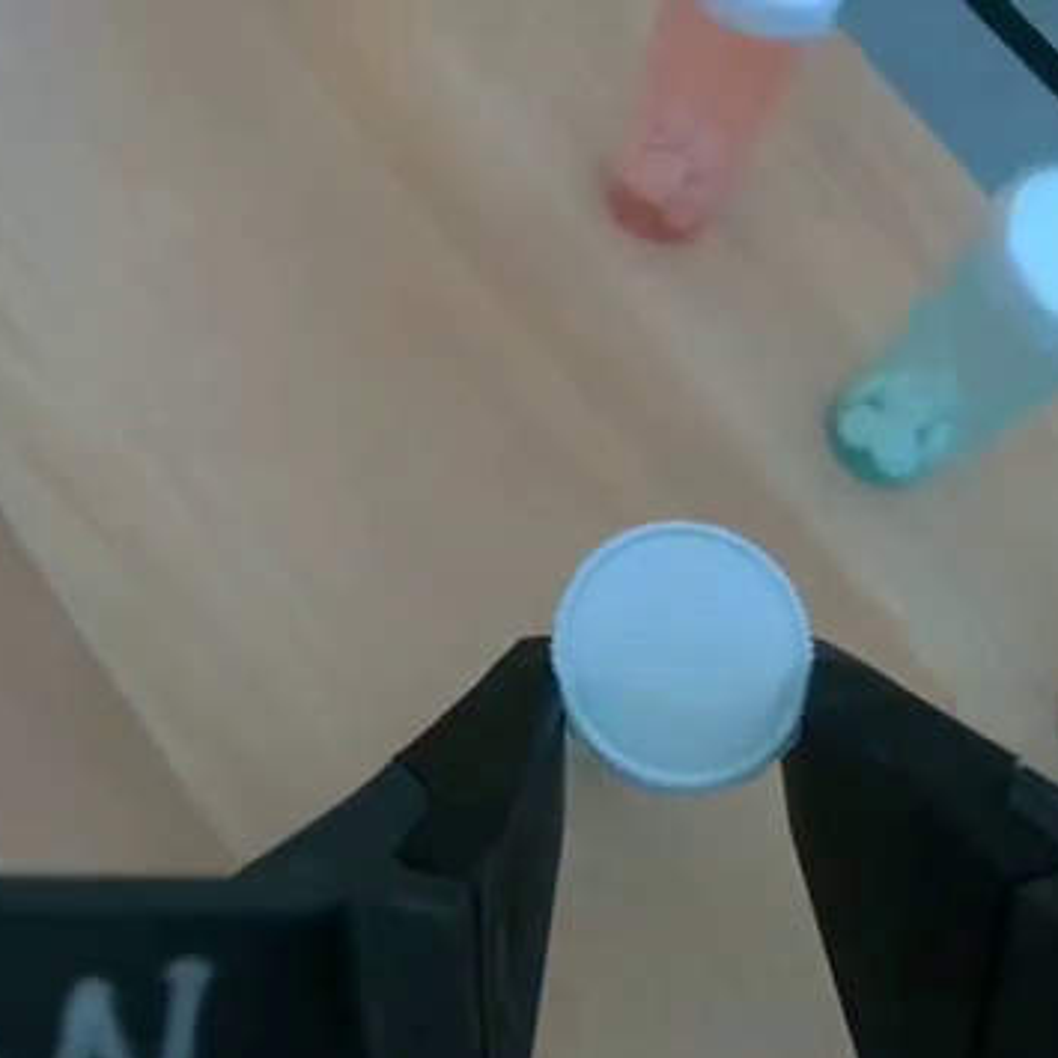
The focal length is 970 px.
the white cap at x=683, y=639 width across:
2.6 centimetres
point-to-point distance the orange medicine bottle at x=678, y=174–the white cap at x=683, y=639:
10.9 centimetres
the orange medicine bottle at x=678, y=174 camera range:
17.5 centimetres
